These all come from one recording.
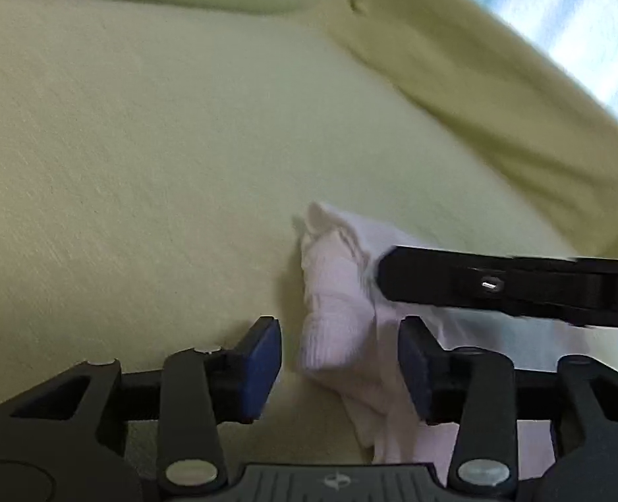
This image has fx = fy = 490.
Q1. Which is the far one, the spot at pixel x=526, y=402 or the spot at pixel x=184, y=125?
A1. The spot at pixel x=184, y=125.

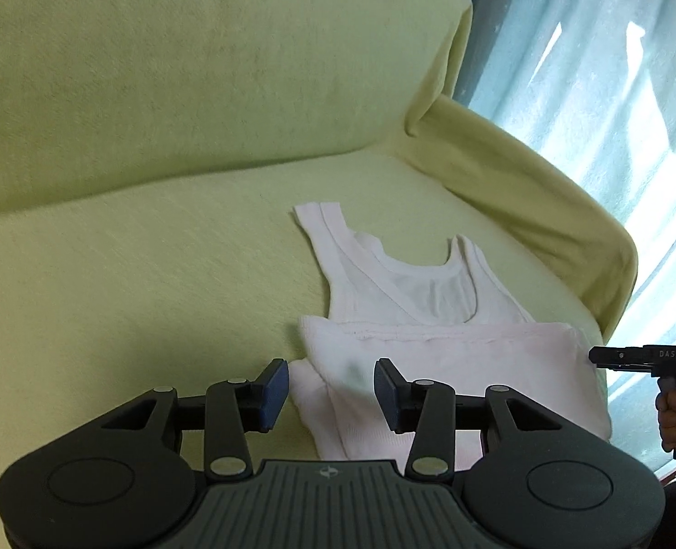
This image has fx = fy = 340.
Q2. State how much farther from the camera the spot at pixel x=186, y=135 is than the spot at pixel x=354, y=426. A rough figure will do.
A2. 8 cm.

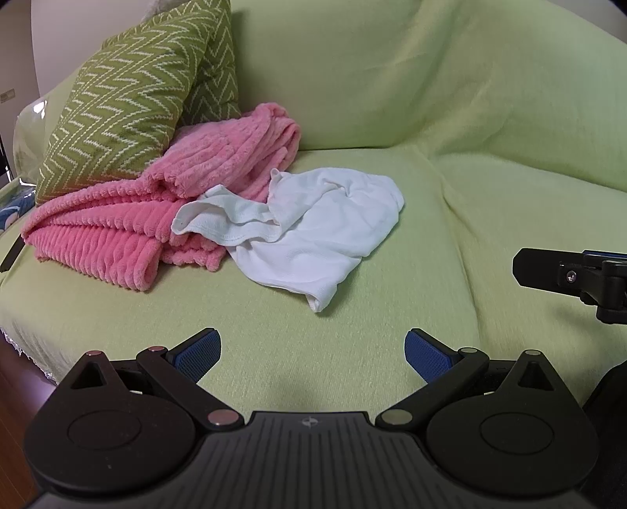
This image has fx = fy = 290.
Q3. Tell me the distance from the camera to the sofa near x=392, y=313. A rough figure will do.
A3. 23 cm.

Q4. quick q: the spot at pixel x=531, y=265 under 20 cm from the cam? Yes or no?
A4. Yes.

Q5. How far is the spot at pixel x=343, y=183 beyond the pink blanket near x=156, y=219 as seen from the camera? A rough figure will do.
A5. 11 cm.

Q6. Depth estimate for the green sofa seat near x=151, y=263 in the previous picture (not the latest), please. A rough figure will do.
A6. 20 cm.

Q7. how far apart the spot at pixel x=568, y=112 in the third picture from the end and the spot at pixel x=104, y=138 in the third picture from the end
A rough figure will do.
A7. 59 cm.

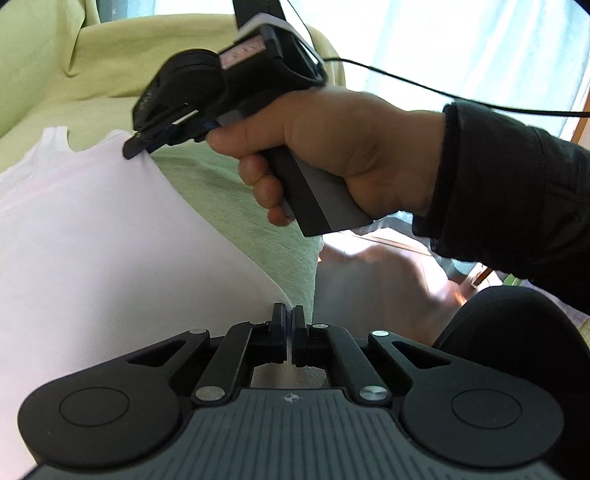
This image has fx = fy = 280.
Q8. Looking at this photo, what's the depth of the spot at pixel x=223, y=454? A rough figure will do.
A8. 4 cm.

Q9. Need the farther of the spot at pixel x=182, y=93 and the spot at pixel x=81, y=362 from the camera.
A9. The spot at pixel x=182, y=93.

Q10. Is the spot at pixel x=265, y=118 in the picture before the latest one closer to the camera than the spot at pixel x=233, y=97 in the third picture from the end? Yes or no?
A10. No.

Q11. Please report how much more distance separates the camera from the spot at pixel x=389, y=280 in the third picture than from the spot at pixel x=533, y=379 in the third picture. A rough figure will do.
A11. 19 cm.

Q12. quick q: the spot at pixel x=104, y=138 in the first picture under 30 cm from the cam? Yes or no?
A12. Yes.

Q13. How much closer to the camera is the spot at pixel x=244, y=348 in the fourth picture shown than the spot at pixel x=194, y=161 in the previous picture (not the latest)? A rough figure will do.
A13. 20 cm.

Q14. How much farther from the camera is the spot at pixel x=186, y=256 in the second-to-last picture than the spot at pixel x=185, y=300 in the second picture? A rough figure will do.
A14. 8 cm.

